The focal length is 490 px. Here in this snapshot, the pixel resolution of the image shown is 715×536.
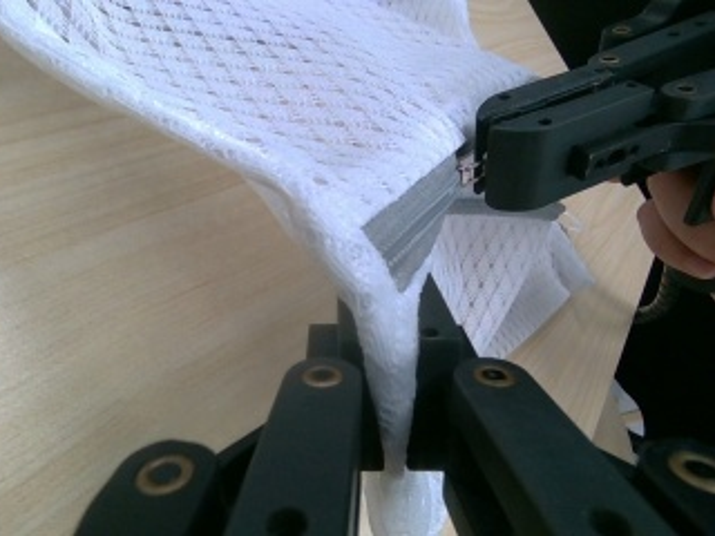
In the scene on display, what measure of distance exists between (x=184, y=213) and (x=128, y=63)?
46mm

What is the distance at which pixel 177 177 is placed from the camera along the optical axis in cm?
14.9

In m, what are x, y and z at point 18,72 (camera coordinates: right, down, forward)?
(-0.094, -0.054, 0.129)

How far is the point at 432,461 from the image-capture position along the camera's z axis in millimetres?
82

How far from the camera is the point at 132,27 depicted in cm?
12.4

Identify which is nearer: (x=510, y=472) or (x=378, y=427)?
(x=510, y=472)

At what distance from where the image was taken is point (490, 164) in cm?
12.4

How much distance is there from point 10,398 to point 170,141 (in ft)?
0.28

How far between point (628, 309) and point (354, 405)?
36.9 cm

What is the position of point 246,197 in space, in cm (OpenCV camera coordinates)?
(-3.8, -2.4, 16.3)

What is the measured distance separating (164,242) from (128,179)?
0.02 metres

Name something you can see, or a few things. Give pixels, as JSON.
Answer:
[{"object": "grey zipper strip", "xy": [412, 224]}]

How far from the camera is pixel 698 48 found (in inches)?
5.48

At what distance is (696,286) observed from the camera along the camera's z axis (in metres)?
0.20

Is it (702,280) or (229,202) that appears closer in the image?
(229,202)

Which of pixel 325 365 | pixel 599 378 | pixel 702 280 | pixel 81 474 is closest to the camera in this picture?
pixel 325 365

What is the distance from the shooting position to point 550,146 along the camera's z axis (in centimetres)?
11.3

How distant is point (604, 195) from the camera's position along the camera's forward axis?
0.43m
